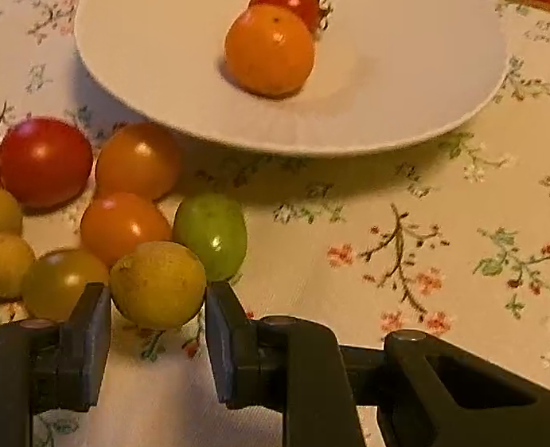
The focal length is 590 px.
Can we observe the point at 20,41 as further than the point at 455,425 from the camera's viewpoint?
Yes

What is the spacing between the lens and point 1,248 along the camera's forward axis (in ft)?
0.642

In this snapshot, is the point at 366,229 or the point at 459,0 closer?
the point at 366,229

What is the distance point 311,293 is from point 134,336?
6.4 cm

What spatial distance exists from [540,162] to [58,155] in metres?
0.215

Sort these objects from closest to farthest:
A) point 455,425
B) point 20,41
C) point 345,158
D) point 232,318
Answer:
point 455,425 → point 232,318 → point 345,158 → point 20,41

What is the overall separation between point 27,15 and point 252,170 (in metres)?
0.192

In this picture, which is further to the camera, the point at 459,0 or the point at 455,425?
the point at 459,0

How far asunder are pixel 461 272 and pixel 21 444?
7.41 inches

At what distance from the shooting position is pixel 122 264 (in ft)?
0.486

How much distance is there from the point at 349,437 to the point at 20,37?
321mm

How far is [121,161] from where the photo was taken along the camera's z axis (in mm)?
225

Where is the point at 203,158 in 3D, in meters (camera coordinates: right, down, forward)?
(-0.031, -0.028, 0.256)

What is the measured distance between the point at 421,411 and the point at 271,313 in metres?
0.131

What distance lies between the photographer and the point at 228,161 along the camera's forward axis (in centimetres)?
25.4

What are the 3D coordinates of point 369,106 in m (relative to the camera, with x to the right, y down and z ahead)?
(0.044, -0.052, 0.263)

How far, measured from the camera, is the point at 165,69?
264mm

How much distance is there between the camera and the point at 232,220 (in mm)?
209

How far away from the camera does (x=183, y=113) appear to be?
8.88 inches

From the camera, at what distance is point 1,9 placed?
336 mm

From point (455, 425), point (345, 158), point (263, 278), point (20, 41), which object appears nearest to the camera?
point (455, 425)

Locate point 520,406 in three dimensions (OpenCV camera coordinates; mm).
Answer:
(35, 25, 75)

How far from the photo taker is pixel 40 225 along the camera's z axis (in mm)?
231
